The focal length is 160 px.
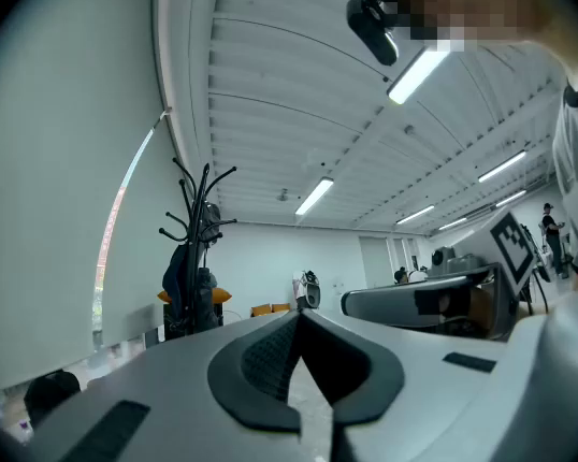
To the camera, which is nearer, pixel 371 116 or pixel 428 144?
pixel 371 116

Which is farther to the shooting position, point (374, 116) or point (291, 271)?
point (291, 271)

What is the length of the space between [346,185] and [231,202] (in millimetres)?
2321

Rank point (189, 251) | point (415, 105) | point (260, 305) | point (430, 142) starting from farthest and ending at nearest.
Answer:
point (260, 305)
point (430, 142)
point (415, 105)
point (189, 251)

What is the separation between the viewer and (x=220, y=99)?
1325mm

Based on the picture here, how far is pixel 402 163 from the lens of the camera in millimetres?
2240

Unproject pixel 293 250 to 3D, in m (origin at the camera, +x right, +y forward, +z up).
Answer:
(0.113, 3.855, -0.477)

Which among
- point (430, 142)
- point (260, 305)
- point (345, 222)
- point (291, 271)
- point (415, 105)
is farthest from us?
point (345, 222)

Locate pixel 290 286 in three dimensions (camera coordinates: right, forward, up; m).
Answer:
(0.028, 3.541, -1.251)

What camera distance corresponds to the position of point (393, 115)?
1.340 meters

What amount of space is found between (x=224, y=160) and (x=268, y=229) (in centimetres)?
201.4

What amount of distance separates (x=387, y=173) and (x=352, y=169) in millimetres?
711

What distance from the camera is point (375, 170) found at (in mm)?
2433

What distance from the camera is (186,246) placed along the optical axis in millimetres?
584

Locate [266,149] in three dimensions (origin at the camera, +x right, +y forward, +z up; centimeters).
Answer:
(-30.5, 205.5, 109.4)

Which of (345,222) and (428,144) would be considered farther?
(345,222)

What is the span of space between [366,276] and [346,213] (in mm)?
1874

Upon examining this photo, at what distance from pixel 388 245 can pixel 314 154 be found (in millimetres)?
4010

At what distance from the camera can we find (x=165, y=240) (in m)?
1.541

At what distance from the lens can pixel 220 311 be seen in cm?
133.5

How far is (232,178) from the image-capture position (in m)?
2.587

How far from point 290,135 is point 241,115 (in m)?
0.634

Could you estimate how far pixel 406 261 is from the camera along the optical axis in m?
4.468
